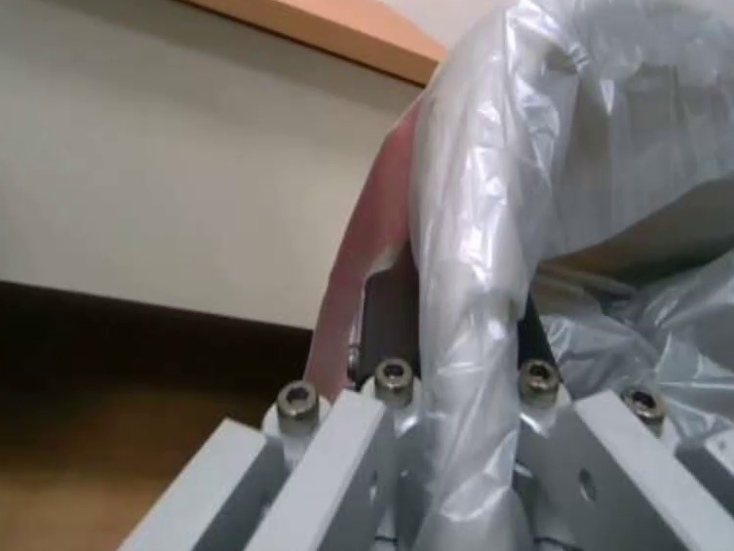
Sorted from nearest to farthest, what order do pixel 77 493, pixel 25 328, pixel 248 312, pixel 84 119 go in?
pixel 84 119
pixel 248 312
pixel 77 493
pixel 25 328

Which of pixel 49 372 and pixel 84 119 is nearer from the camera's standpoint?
pixel 84 119

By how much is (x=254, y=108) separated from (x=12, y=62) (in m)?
0.116

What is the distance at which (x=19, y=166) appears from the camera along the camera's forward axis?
25.9 centimetres

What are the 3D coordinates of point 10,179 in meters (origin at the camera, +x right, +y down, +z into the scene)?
(-0.188, -0.038, 0.260)

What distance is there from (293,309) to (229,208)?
0.069 metres

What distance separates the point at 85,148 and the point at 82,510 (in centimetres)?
29.8

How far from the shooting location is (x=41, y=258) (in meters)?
0.277

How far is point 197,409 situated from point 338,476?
53.3cm

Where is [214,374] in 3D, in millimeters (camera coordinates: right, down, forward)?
(-190, 93, 614)

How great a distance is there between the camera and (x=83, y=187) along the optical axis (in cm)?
26.8

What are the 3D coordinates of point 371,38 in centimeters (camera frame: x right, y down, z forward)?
(0.3, -9.6, 25.2)

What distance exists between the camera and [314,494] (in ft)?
0.240

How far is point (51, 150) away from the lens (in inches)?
10.17

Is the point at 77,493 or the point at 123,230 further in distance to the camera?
the point at 77,493

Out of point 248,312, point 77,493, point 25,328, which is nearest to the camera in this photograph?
point 248,312

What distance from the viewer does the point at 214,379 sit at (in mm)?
606

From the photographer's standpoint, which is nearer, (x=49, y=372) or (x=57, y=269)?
(x=57, y=269)

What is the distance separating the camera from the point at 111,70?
24.9 centimetres

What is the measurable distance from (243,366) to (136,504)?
0.194m

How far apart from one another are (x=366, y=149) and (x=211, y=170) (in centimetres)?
9.1

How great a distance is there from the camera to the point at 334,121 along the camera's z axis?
281 mm

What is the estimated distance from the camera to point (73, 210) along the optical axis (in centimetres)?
27.1
